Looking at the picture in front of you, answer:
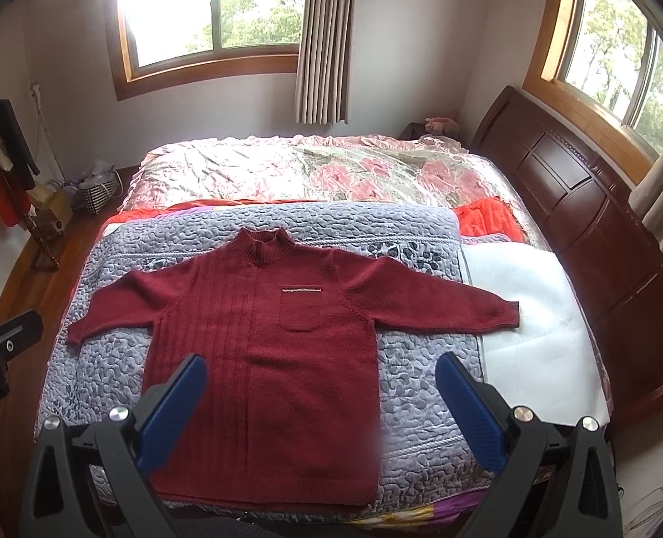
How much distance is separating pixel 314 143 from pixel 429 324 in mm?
1199

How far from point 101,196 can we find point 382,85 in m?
2.379

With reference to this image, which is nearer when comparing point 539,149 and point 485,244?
point 485,244

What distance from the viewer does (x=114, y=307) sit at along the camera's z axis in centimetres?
53.0

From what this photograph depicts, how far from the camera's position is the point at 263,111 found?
1759 millimetres

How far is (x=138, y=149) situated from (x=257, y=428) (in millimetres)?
2372

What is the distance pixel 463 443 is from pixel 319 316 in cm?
40.9

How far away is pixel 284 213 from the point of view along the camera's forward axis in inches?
28.21

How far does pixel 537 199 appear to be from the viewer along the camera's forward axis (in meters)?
1.062

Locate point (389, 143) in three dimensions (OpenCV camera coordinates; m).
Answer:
(0.334, -0.714, 1.451)

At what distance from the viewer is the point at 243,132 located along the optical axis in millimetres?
1861

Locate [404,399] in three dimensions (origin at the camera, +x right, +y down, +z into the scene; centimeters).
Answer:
(14.3, 25.2, 48.7)

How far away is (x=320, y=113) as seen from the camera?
170.6cm

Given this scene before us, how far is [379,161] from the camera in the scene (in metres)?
1.344

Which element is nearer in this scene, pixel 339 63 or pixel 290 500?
pixel 290 500

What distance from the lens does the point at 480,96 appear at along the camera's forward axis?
1.529 m

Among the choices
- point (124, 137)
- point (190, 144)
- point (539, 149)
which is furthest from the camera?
point (124, 137)

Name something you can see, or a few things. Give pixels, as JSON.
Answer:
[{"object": "dark headboard", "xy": [593, 236]}]
